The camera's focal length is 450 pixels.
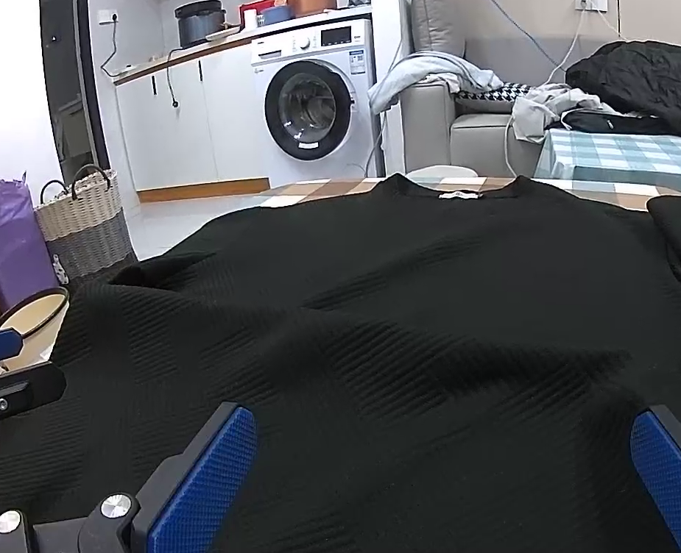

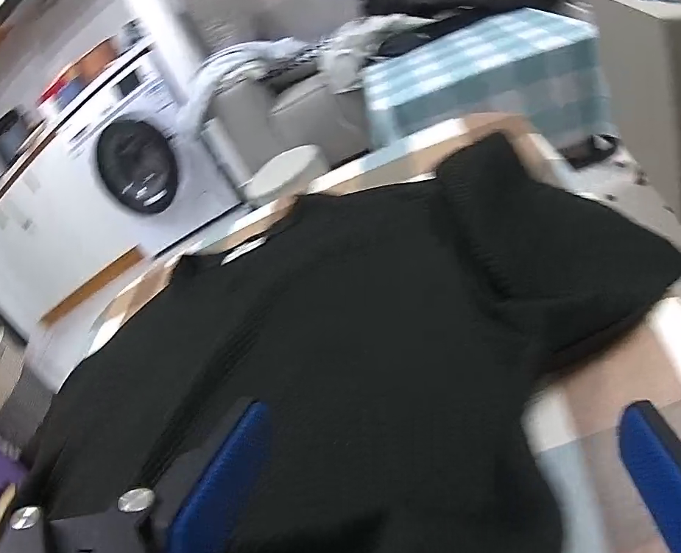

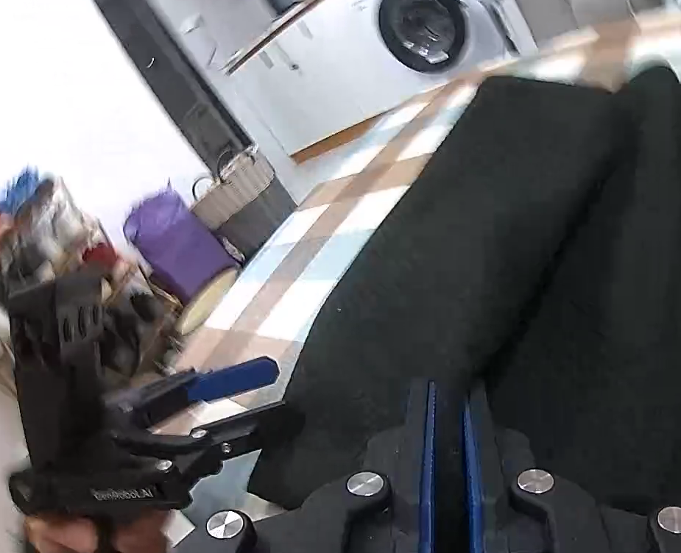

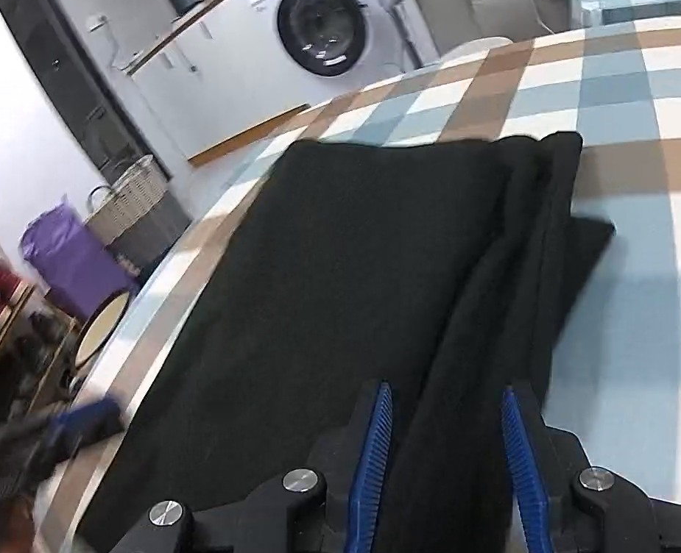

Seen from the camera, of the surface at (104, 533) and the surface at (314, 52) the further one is the surface at (314, 52).
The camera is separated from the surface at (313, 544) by 0.07 m.
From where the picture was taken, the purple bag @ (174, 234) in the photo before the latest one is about 1.69 m away.
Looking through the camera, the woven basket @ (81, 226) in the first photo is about 1.40 m away.
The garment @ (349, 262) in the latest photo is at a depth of 0.27 m.
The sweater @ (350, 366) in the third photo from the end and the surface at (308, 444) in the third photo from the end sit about 0.06 m from each other.
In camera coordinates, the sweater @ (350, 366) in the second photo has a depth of 0.30 m.
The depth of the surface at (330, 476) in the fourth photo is 0.08 m.
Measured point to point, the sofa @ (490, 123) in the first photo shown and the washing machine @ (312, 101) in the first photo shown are 0.91 m apart.
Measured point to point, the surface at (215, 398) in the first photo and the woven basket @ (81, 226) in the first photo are 1.43 m apart.
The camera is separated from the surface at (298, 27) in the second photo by 2.05 m.
